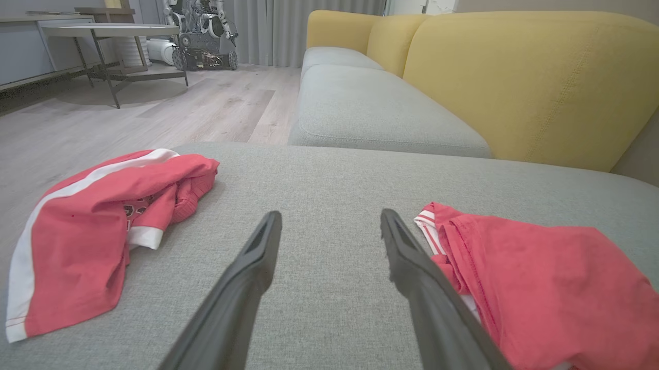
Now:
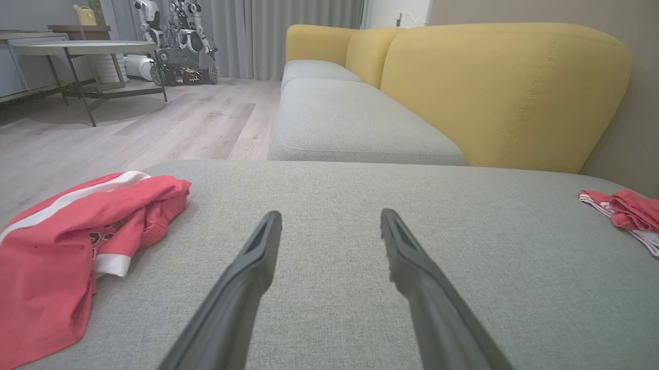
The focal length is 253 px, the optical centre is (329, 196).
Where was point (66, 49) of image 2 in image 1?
[92, 31]
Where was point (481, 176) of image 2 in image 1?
[511, 169]
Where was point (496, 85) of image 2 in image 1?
[529, 76]
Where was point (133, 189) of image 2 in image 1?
[164, 165]
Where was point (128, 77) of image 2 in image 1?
[151, 61]
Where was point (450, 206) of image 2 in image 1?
[479, 197]
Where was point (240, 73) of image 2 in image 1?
[259, 60]
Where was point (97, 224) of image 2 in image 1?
[131, 197]
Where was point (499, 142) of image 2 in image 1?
[528, 136]
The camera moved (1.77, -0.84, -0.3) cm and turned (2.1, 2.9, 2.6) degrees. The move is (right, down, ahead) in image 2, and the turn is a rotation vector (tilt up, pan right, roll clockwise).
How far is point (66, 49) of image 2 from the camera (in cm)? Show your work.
In image 1: (92, 31)
Lens distortion: too large to triangulate
Estimated depth ≈ 130.8 cm
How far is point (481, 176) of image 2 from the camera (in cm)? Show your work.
In image 1: (511, 169)
Lens distortion: small
Without the rotation = (511, 169) rotated by (-2.1, -2.9, -2.6) degrees = (490, 171)
Parallax in x = 490 - 481 = 9 px, too small to triangulate
Estimated depth ≈ 47.4 cm
